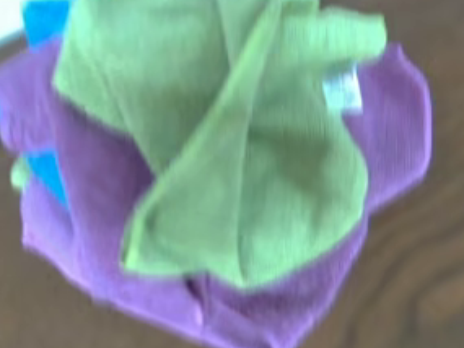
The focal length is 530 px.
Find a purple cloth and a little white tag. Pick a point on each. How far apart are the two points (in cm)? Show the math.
Purple cloth: pixel (251, 326), depth ≈ 29.3 cm
Little white tag: pixel (342, 91), depth ≈ 29.8 cm
Offset in the image plane ≈ 14.1 cm
Depth offset = 29.8 - 29.3 = 0.5 cm
Straight-line distance = √(offset in the image plane² + depth offset²) = √(14.1² + 0.5²) = 14.1 cm
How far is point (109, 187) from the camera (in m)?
0.276
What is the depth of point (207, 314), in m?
0.294
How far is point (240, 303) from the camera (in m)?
0.292
